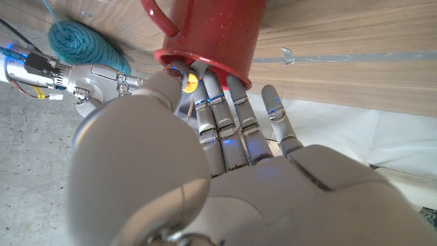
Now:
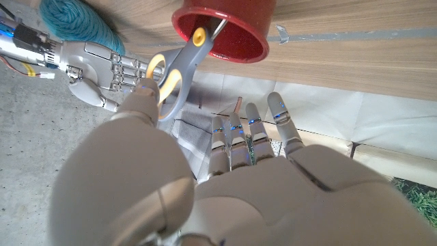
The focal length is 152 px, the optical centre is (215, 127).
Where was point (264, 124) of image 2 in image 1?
[271, 142]
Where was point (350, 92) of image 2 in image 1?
[364, 110]
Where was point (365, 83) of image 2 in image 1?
[381, 102]
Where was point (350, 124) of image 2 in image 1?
[366, 145]
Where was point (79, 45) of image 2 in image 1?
[86, 67]
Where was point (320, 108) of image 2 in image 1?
[331, 127]
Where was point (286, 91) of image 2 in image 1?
[293, 108]
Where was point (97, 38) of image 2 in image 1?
[102, 61]
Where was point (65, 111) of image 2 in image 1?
[73, 128]
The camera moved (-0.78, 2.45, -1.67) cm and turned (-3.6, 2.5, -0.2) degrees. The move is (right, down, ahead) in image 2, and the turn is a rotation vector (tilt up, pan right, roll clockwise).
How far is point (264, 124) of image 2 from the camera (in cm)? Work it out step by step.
Same point in image 1: (271, 142)
Lens distortion: small
Corrected for the turn = (271, 142) rotated by (3.6, -2.5, 0.2) degrees = (263, 132)
Disparity in y = 132 - 124 = 8 px, too small to triangulate
Depth by eye ≈ 52.0 cm
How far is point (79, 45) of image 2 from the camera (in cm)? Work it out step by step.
Same point in image 1: (86, 67)
Lens distortion: small, but non-square pixels can throw off triangulation
Depth by eye ≈ 32.9 cm
